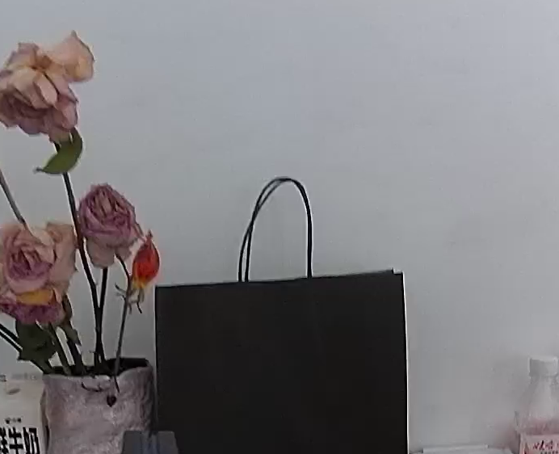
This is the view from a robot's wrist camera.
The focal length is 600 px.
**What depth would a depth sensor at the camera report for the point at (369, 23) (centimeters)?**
Around 67.4 centimeters.

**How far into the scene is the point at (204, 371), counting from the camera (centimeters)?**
Around 57.7 centimeters.

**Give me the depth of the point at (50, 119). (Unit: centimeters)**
Around 42.9 centimeters.

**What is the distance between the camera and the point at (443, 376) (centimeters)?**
Around 63.8 centimeters.

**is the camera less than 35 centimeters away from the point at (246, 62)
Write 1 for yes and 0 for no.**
0

